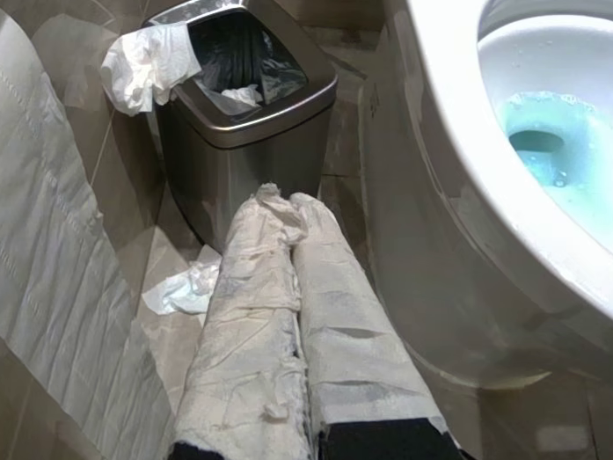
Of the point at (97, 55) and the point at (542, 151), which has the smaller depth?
the point at (97, 55)

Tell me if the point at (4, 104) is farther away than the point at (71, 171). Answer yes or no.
no

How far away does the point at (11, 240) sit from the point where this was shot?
roughly 24.0 cm

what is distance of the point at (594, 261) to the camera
roughly 41.7 cm

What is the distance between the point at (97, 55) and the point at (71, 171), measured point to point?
roughly 33.9 cm

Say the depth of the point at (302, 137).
roughly 68.3 cm

